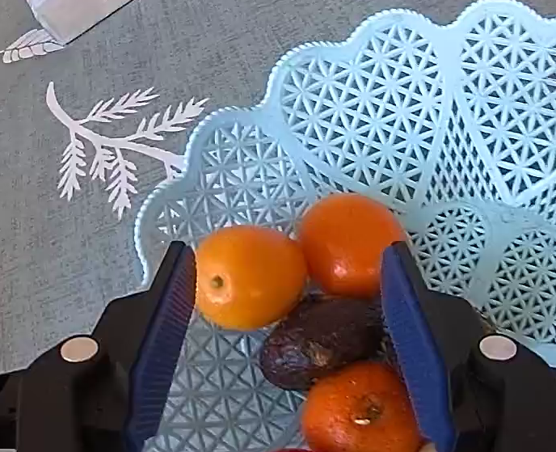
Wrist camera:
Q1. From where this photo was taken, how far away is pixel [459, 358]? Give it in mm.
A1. 81 millimetres

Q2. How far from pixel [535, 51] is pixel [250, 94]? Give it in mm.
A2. 151 millimetres

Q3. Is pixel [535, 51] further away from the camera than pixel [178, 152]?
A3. nope

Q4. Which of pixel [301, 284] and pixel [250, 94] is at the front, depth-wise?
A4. pixel [301, 284]

